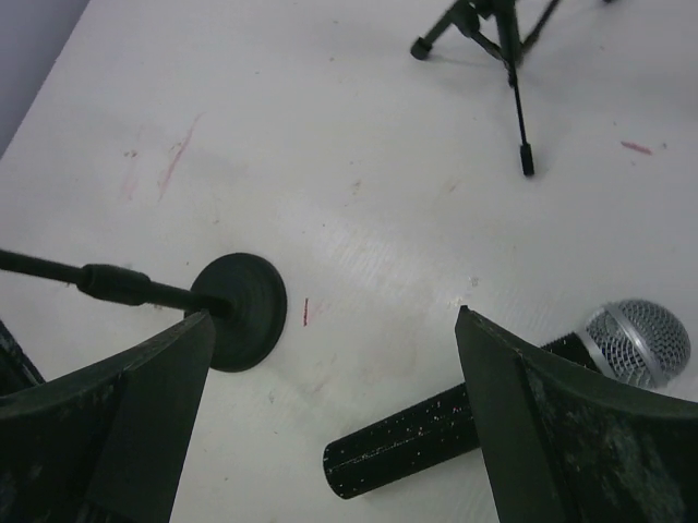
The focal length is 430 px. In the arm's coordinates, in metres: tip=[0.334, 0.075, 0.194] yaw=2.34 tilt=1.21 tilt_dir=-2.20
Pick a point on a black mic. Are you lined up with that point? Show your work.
Black mic: pixel (634, 342)
Spot straight below the gripper: (451, 359)
Gap right in the picture ≈ 0.107 m
Gap up in the picture ≈ 0.000 m
Picture right, in the arm's axes = (cos(yaw), sin(yaw)) = (cos(2.34), sin(2.34)) = (-0.696, 0.718)
Picture up, in the arm's axes = (-sin(yaw), cos(yaw)) = (-0.718, -0.696)
Move = gap right × picture right + gap up × picture up = 0.107 × (-0.696, 0.718) + 0.000 × (-0.718, -0.696) = (-0.074, 0.077) m
Goal = tip + move = (0.334, 0.075) + (-0.074, 0.077) = (0.260, 0.152) m
Length of the move = √((-0.074)² + 0.077²) = 0.107 m
Lined up (within 0.02 m)? 0.107 ≥ 0.02, so no
